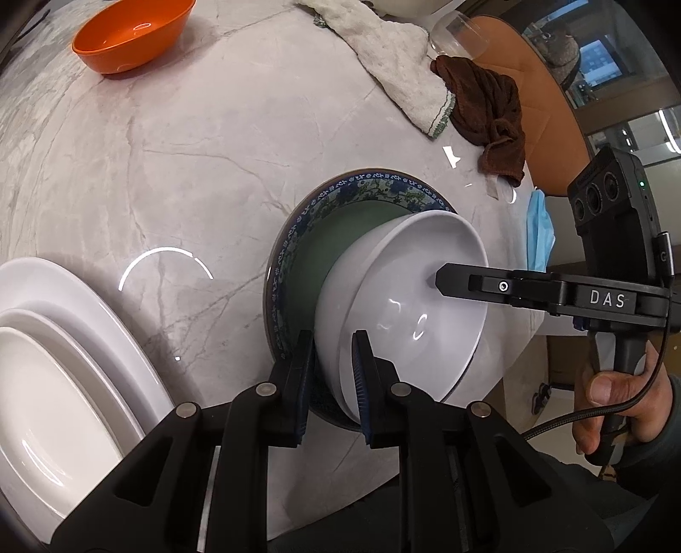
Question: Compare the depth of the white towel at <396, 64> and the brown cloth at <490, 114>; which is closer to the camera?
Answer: white towel

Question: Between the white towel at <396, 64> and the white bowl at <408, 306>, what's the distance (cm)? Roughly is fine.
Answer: 25

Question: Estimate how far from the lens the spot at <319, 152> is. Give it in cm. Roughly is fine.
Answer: 19

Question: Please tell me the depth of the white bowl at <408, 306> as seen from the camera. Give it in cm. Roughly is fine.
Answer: 15

